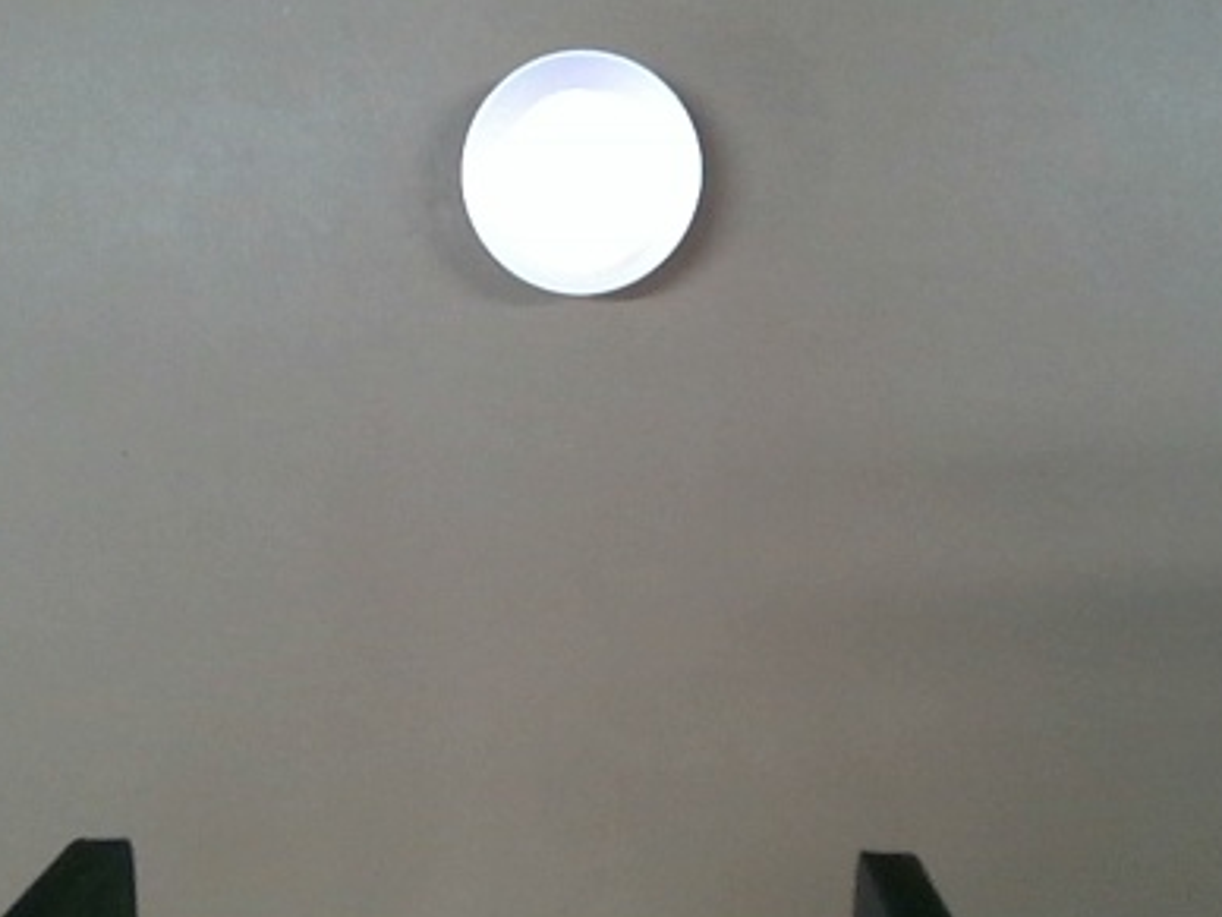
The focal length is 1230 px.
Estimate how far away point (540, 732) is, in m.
0.687
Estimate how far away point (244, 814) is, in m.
0.701
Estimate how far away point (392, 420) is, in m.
0.668
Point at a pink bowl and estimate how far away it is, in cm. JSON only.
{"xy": [581, 171], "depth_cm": 63.4}
